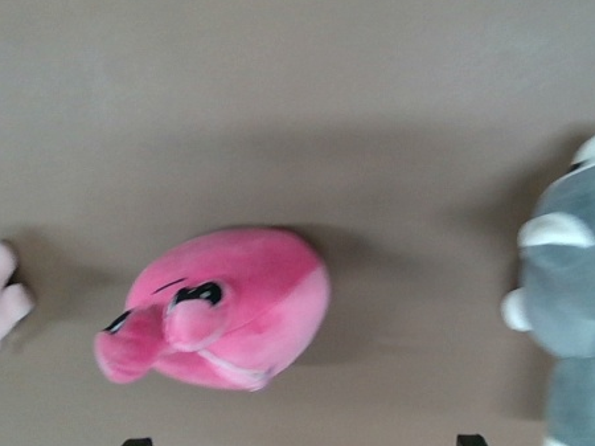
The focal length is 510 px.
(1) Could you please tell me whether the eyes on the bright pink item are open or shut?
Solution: The eyes on the bright pink item are open.
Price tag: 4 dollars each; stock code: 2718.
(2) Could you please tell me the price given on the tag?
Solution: The price given is 4 dollars each.
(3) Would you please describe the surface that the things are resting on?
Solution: They are resting on a plain, smooth, greyish-brown surface.
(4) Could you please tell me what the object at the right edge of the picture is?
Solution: It is a grey and white soft toy, only partly in view.
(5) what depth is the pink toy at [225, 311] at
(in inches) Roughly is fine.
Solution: 15 inches.
